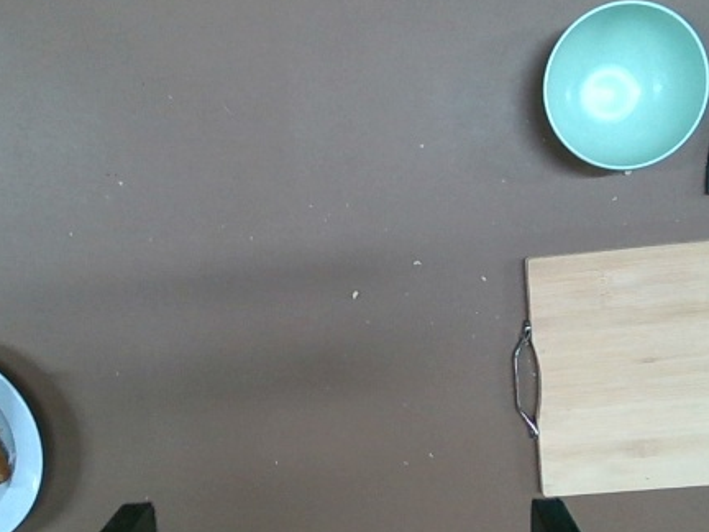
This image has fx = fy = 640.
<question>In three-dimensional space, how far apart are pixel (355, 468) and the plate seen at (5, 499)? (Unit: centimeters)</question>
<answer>About 35.8 cm</answer>
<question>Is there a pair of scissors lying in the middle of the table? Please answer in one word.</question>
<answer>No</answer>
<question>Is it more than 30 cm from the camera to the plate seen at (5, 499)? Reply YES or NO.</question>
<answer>YES</answer>
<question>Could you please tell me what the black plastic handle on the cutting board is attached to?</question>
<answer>The handle is actually shiny metal, and it is attached to the left edge of the board.</answer>
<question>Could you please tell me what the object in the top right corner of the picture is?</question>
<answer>A turquoise bowl</answer>
